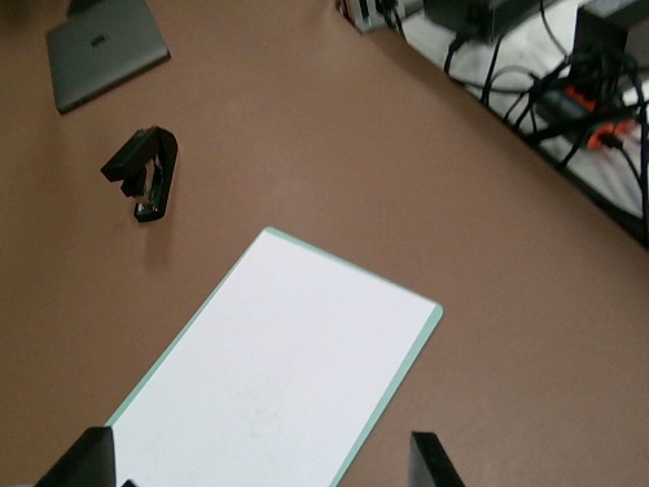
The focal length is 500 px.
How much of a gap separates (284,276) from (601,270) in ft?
0.962

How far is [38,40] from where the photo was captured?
1.020 metres

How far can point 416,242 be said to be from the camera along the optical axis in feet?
1.665

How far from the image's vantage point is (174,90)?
779 mm

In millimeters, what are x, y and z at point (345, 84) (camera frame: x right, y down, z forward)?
(27, -212, 678)

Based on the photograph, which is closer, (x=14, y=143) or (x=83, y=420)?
(x=83, y=420)

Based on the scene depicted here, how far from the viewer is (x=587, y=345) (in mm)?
411

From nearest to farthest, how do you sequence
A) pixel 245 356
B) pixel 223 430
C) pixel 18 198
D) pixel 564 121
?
pixel 223 430 < pixel 245 356 < pixel 564 121 < pixel 18 198

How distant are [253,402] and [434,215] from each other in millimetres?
258

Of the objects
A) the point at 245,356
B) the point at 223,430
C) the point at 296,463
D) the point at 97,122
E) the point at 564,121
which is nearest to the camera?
the point at 296,463

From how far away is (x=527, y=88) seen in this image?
1.924ft

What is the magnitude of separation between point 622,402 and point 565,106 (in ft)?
0.997

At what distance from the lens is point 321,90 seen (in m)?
0.686

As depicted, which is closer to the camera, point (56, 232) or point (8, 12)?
point (56, 232)

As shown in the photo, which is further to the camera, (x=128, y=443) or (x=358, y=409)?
(x=128, y=443)

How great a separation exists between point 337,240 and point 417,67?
279mm

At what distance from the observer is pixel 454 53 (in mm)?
661

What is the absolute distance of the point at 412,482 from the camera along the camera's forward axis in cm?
14.3

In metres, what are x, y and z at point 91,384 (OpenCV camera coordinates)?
(-0.243, 0.147, 0.504)

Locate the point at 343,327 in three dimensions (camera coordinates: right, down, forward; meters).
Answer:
(0.018, 0.079, 0.470)

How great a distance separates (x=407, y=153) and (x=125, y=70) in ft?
1.751

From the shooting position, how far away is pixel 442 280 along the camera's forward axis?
0.476 metres

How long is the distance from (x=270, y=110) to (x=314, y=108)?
0.064 metres
